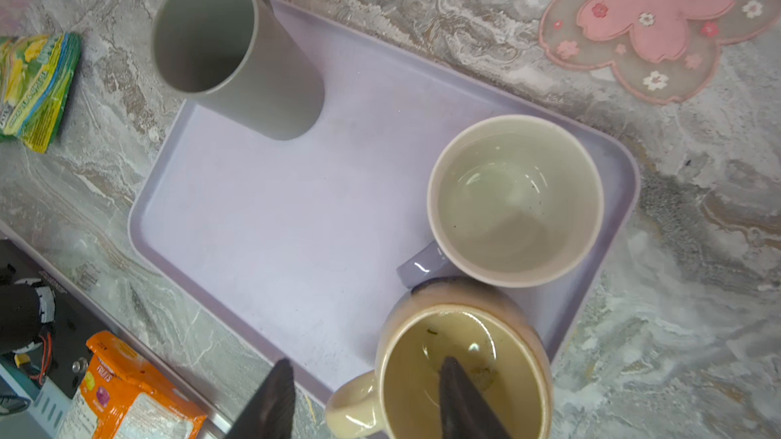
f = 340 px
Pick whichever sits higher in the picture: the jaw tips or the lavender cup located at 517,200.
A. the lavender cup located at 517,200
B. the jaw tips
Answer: A
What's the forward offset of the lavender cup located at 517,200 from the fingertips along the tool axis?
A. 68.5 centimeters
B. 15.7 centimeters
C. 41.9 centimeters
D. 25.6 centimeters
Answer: B
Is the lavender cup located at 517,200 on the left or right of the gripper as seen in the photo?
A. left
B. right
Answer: B
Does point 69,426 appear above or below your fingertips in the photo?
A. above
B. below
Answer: B
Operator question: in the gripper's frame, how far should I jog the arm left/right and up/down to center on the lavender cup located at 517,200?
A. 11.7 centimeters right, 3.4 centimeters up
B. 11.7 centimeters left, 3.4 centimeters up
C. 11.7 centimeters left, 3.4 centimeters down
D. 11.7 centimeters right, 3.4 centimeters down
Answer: D
